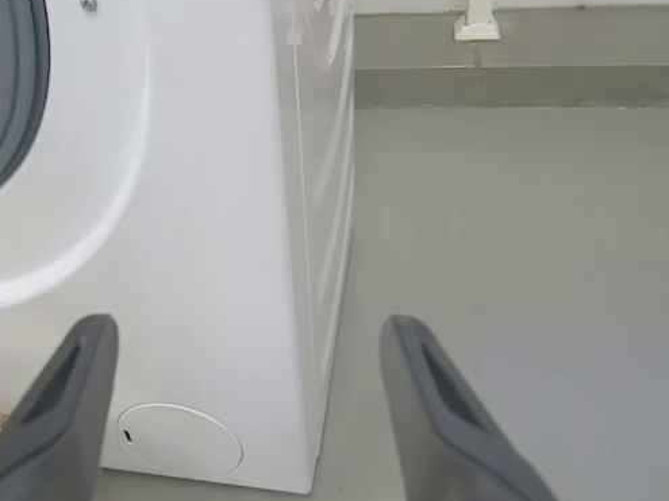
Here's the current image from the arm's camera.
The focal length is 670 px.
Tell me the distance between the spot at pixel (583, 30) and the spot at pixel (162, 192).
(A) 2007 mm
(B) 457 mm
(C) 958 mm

(C)

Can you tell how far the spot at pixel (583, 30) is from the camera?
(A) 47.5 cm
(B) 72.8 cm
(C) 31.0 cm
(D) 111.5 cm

(D)

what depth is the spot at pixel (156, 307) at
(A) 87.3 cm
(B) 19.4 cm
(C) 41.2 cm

(C)

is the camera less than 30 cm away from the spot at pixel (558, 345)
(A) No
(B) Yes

(A)

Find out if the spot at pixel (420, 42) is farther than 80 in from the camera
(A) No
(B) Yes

(A)

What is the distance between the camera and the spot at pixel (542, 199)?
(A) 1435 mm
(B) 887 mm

(B)

